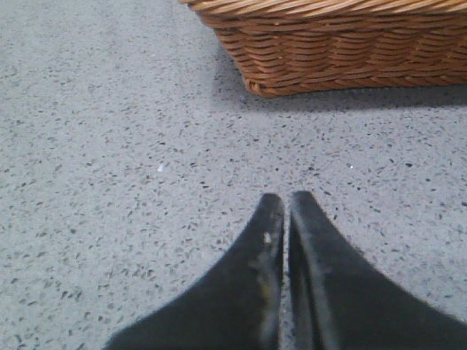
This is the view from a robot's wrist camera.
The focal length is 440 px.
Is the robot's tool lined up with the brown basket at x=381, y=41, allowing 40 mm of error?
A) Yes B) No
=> B
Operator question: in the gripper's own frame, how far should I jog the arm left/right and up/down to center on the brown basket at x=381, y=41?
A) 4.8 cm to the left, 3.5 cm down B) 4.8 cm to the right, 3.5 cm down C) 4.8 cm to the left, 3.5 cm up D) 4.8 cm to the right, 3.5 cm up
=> D
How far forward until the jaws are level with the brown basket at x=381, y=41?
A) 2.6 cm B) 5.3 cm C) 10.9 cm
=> C
